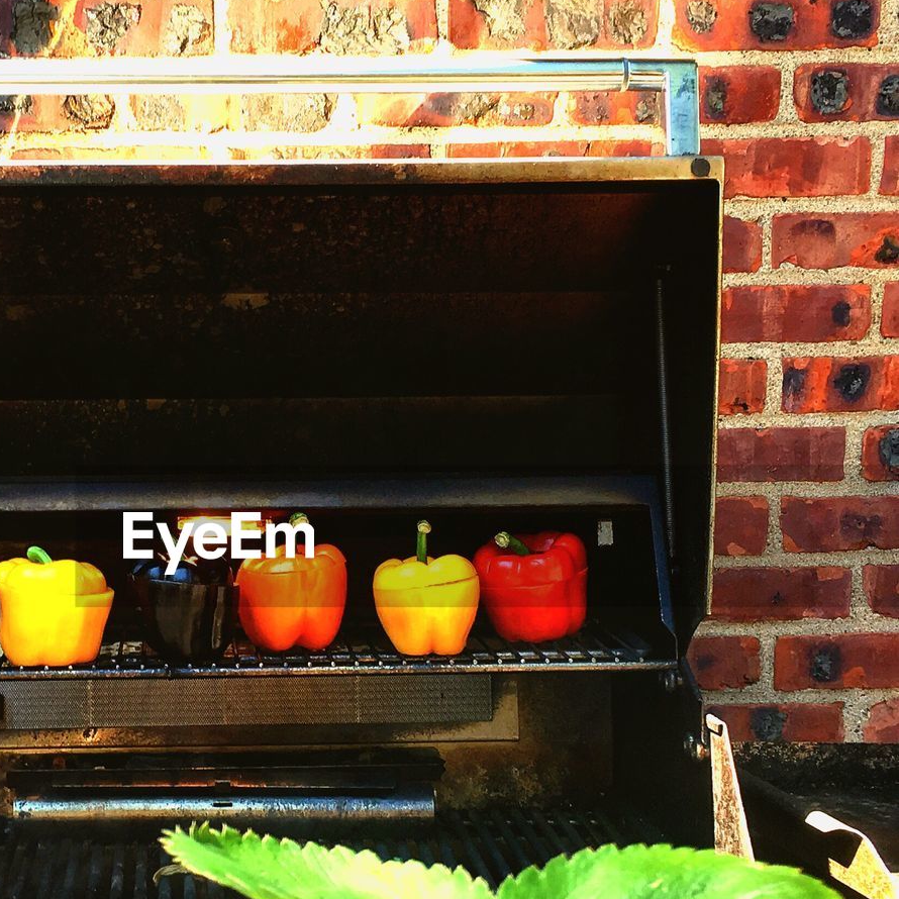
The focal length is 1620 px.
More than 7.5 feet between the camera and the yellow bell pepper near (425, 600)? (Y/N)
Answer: N
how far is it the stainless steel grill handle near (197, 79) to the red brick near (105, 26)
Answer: 0.9 feet
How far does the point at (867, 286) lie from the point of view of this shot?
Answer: 4.7 feet
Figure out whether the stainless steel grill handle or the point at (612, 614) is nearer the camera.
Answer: The stainless steel grill handle
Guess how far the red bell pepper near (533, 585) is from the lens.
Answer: 4.3 feet
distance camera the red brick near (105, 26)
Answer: 4.6 feet
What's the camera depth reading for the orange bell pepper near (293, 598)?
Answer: 4.3 feet
